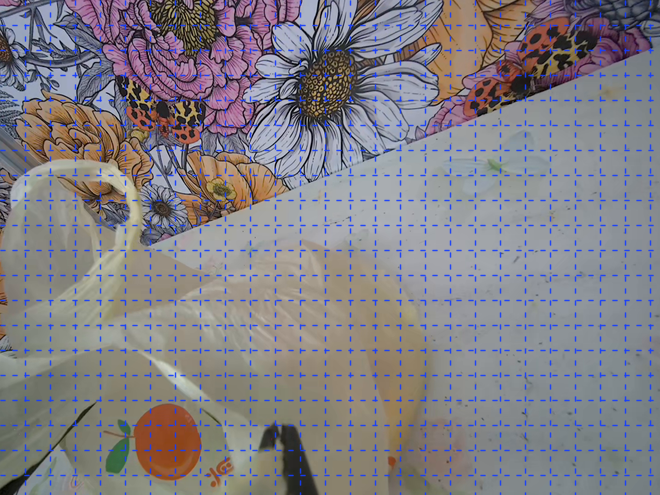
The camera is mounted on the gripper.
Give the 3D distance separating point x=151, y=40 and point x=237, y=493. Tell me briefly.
About 58.6 cm.
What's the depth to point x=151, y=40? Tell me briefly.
45.7 cm or so.
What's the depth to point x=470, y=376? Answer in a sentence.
It's roughly 29.0 cm from the lens.
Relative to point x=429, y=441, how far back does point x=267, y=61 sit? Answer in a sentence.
Point x=267, y=61 sits 21.4 cm further back.
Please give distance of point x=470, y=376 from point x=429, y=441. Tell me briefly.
~6.4 cm
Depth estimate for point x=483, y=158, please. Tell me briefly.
Estimated at 45.7 cm.
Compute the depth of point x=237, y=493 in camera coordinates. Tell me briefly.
Close to 6.2 cm.
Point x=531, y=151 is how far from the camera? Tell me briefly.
Estimated at 43.4 cm.
